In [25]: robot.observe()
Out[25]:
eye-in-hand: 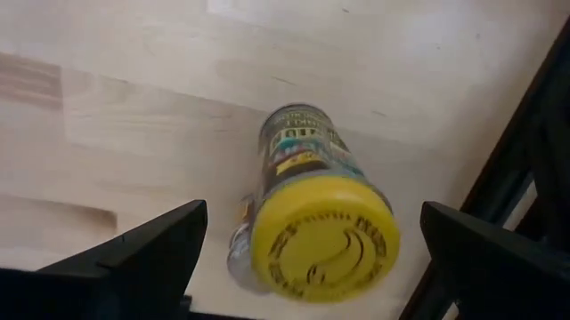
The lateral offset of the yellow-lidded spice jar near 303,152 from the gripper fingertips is 0.004 m left.
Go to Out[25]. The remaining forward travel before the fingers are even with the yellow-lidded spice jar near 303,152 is 0.007 m.
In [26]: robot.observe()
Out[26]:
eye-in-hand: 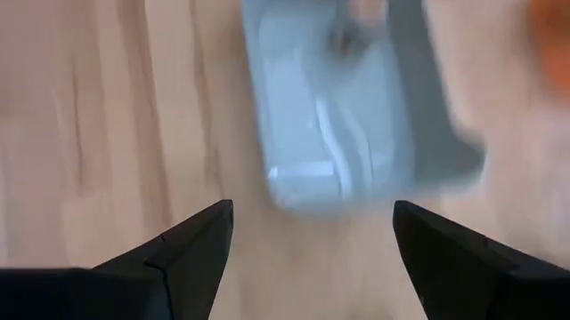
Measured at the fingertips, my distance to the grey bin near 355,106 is 0.174 m.
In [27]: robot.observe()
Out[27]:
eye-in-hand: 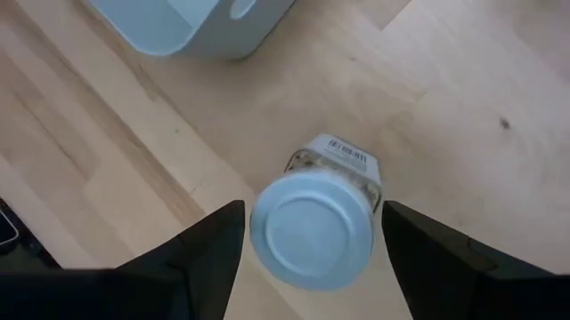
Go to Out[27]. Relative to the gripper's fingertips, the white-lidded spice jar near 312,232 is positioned 0.002 m left, 0.001 m down and 0.013 m back.
